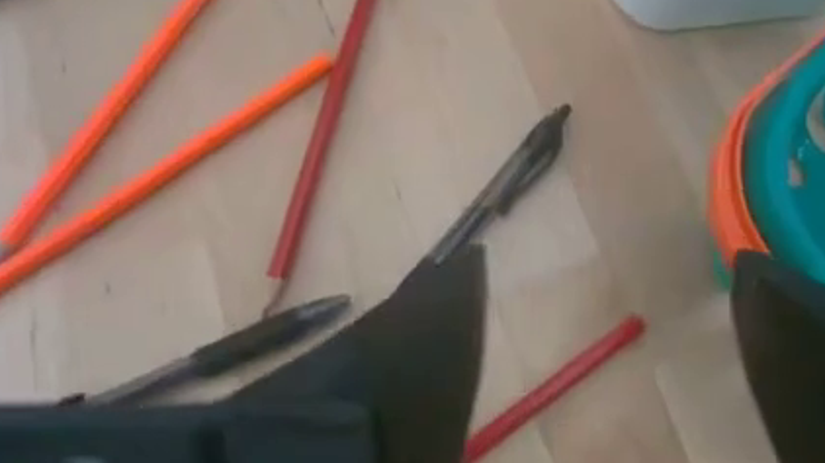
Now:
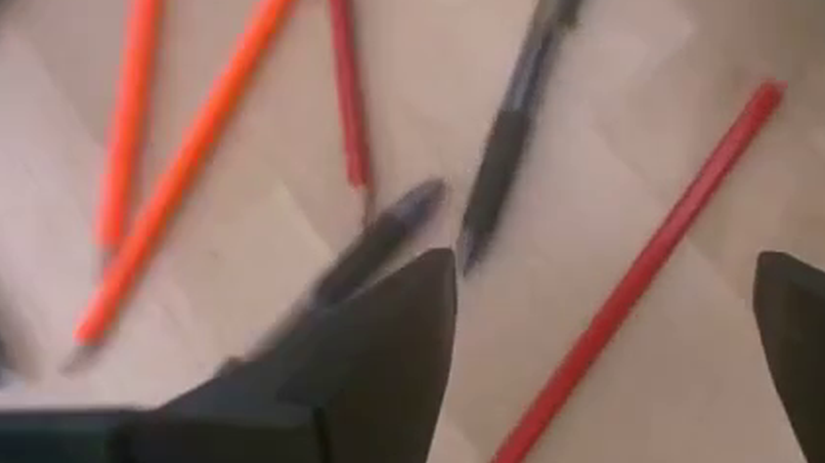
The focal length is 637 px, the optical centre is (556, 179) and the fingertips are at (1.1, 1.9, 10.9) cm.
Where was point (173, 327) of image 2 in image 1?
[28, 342]
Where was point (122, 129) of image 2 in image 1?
[78, 145]
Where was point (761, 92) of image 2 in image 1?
[629, 321]
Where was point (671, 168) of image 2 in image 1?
[540, 357]
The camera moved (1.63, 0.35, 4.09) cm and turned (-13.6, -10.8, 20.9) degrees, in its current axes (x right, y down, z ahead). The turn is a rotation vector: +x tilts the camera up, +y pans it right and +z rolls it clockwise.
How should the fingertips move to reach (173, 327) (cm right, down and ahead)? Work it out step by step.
In image 1: (28, 342)
Lens distortion: small
Without the rotation = (28, 342) rotated by (13.6, 10.8, -20.9) degrees = (275, 309)
Disparity in x = 275 − 173 = 102 px
Pixels from centre = 275 − 556 = -281 px
Depth = (focal length × move right − pixels from centre × move ahead) / disparity = (637 × 1.63 − (-281) × 4.09) / 102 = (1038.31 − (-1149.29)) / 102 = 2187.6 / 102 = 21.4 cm
Right of the camera ≈ -13.0 cm
Down from the camera ≈ 5.0 cm
Offset = (right, down, depth) − fingertips = (-13.0, 5.0, 21.4) − (1.1, 1.9, 10.9) = (-14.1, 3.1, 10.5) cm
Between the fingers? no
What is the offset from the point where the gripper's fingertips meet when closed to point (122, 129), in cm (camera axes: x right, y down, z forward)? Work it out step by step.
In image 1: (78, 145)
Lens distortion: small
Without the rotation = (78, 145) rotated by (13.6, 10.8, -20.9) degrees = (230, 143)
Disparity in x = 230 − 122 = 108 px
Pixels from centre = 230 − 556 = -326 px
Depth = (focal length × move right − pixels from centre × move ahead) / disparity = (637 × 1.63 − (-326) × 4.09) / 108 = (1038.31 − (-1333.34)) / 108 = 2371.65 / 108 = 22.0 cm
Right of the camera ≈ -15.2 cm
Down from the camera ≈ -1.7 cm
Offset = (right, down, depth) − fingertips = (-15.2, -1.7, 22.0) − (1.1, 1.9, 10.9) = (-16.3, -3.6, 11.1) cm
Between the fingers? no
